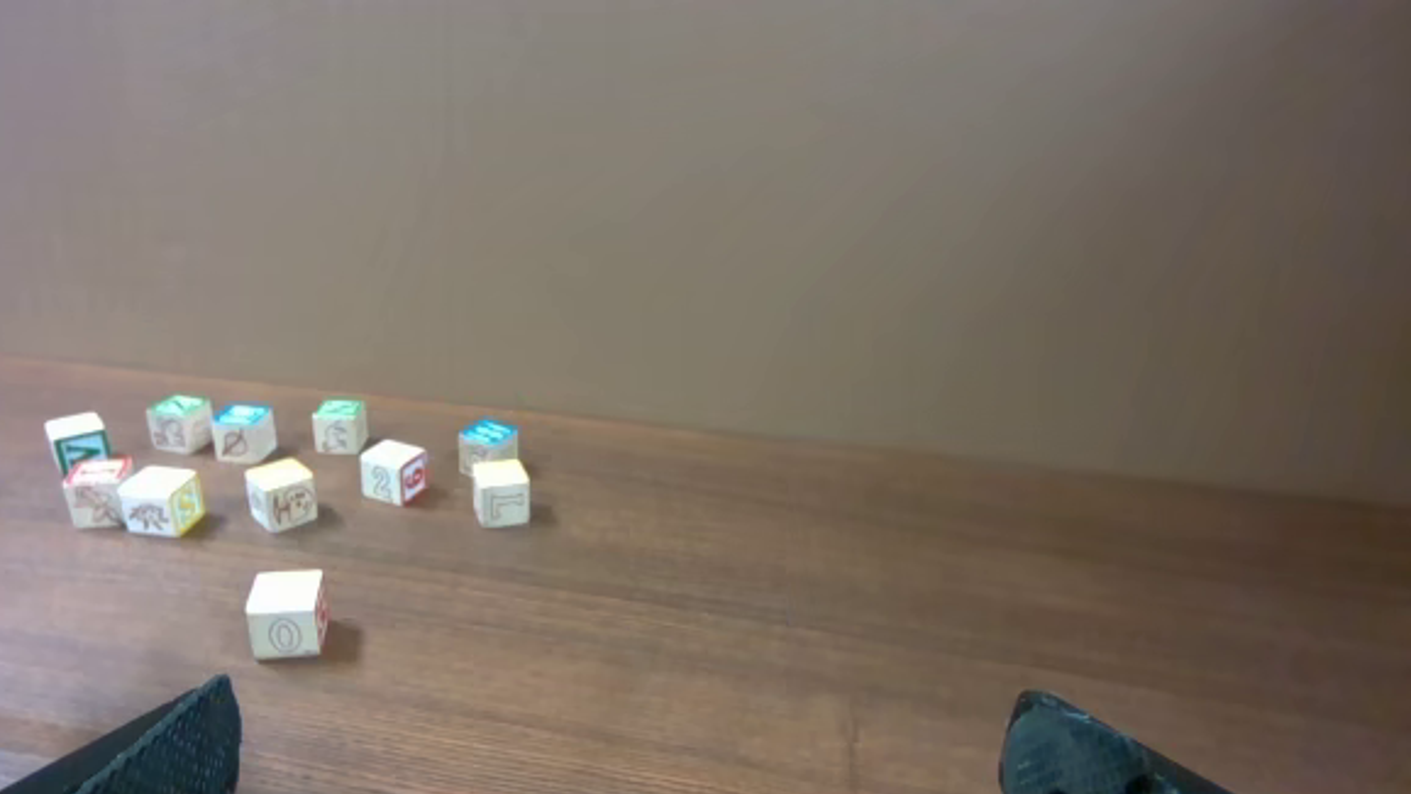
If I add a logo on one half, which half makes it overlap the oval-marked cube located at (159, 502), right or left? left
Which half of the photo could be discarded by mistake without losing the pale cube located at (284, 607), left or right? right
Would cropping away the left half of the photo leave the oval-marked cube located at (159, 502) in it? no
